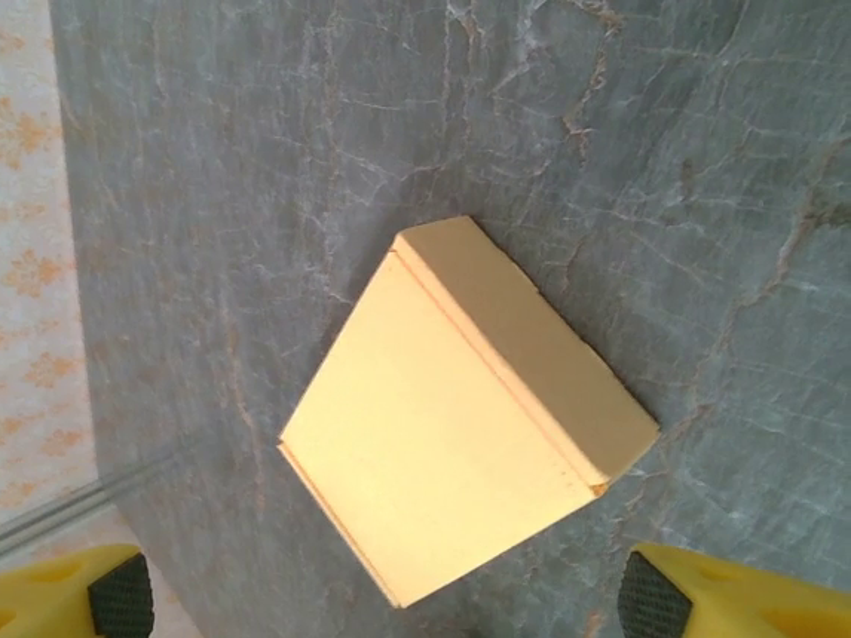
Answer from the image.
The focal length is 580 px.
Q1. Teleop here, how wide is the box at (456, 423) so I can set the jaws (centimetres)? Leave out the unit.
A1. 10

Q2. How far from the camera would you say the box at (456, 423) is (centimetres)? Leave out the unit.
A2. 20

